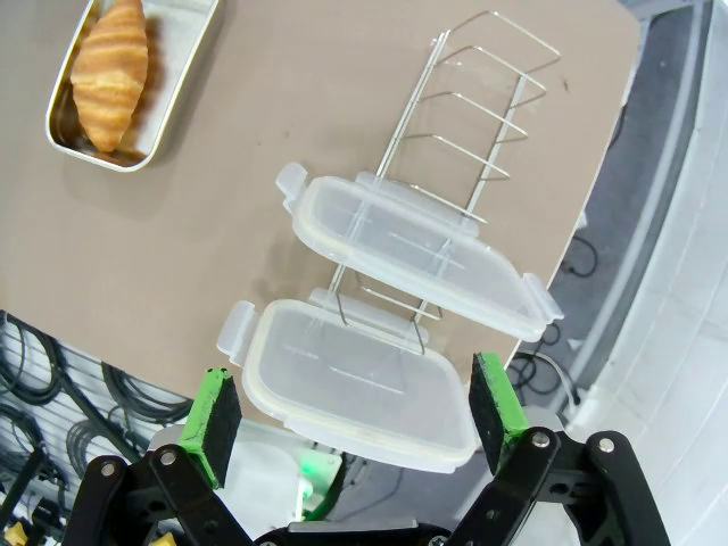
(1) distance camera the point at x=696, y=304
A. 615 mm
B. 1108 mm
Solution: B
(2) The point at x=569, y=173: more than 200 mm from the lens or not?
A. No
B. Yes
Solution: B
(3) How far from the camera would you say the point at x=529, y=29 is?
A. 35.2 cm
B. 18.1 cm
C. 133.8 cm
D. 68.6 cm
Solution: A
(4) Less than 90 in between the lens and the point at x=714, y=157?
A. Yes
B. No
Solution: A
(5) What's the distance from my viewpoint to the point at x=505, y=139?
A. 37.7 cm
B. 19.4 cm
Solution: A
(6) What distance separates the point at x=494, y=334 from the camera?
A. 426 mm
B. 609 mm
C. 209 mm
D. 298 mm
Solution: A
